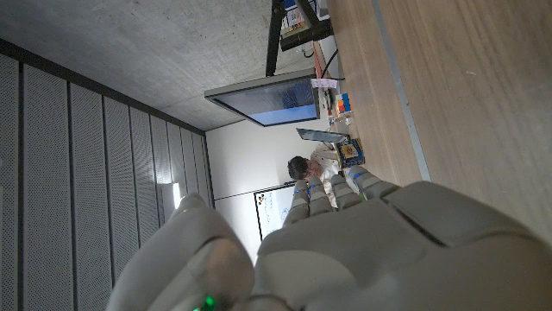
Prompt: How far into the scene is the point at <296, 125>, counting from the camera (centimetres)?
Response: 239 centimetres.

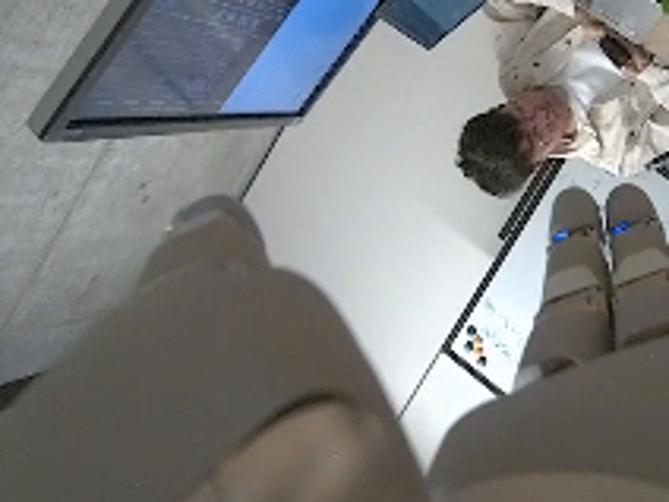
Prompt: How far into the scene is the point at <20, 112>, counting from the camera (centimetres)?
Response: 165 centimetres.

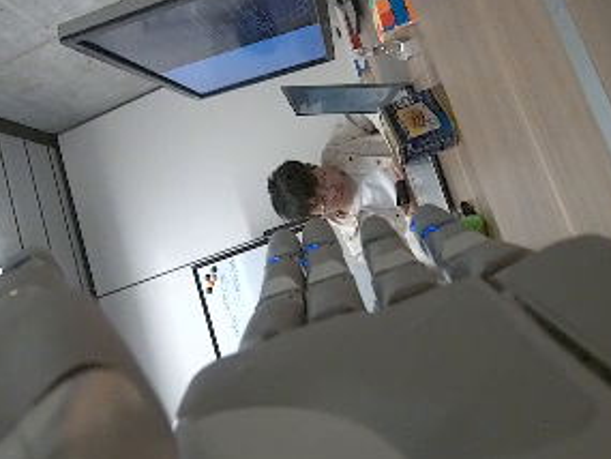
Prompt: How far into the scene is the point at <1, 37>, counting from the camera (centimetres)?
Response: 154 centimetres.

